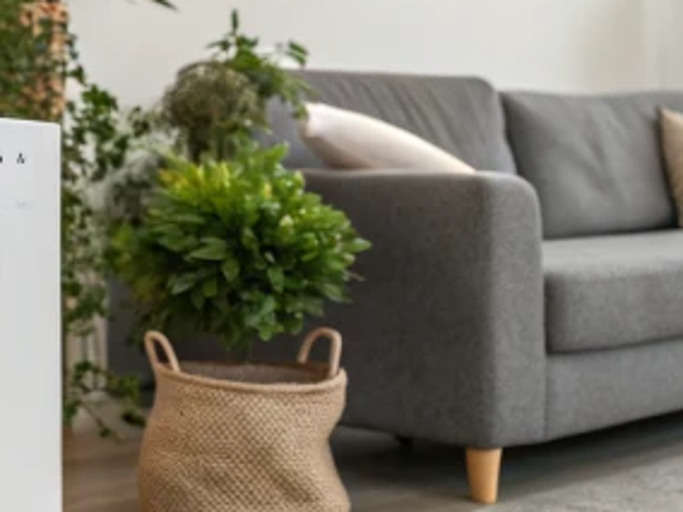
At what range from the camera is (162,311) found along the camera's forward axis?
2.75 meters

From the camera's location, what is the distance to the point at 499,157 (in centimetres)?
412

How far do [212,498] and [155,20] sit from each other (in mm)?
1567

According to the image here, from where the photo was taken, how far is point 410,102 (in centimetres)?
390

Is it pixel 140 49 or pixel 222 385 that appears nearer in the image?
pixel 222 385

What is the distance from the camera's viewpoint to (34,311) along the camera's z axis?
6.67 feet

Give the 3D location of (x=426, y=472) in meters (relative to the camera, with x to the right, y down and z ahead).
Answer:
(0.16, 0.41, 3.14)

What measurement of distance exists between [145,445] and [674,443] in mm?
1306

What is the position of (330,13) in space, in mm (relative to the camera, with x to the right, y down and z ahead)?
(-29, -638, 4301)

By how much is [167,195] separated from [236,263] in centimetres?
18

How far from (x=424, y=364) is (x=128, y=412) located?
0.77m

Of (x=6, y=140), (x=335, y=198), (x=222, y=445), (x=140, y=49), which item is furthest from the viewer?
(x=140, y=49)

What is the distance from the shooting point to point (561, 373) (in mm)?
2956

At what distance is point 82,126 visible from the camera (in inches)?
128

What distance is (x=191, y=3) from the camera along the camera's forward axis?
3.89 m

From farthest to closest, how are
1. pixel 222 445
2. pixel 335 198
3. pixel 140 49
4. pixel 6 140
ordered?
pixel 140 49, pixel 335 198, pixel 222 445, pixel 6 140

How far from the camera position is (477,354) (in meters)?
2.83

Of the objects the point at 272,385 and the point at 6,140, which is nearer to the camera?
the point at 6,140

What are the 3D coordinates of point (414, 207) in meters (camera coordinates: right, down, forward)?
(0.13, -0.09, 2.93)

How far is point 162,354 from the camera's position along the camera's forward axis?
3.35 m

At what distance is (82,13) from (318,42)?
824mm

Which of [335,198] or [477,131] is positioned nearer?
[335,198]

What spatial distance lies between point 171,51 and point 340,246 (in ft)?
4.21
